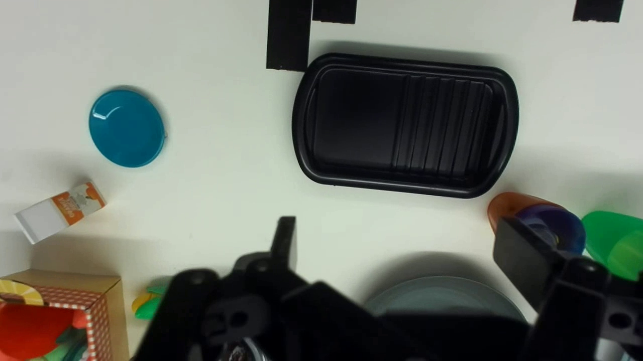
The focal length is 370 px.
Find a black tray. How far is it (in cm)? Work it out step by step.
Pixel: (352, 120)
Edges: (292, 116), (516, 136)
Size in pixels = sqrt((516 - 292)^2 + (136 - 116)^2) = 225 px
Actual size: about 25.7 cm
Distance from the camera = focal length * actual size / size in pixels = 370 * 25.7 / 225 = 42.3 cm
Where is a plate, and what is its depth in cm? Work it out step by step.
Pixel: (446, 296)
Edges: (378, 294), (509, 299)
Size in pixels = sqrt((509 - 378)^2 + (299 - 294)^2) = 131 px
Actual size: about 16.5 cm
Distance from the camera = focal length * actual size / size in pixels = 370 * 16.5 / 131 = 46.6 cm
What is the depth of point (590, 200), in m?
0.461
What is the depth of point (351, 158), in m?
0.467
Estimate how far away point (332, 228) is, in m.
0.498
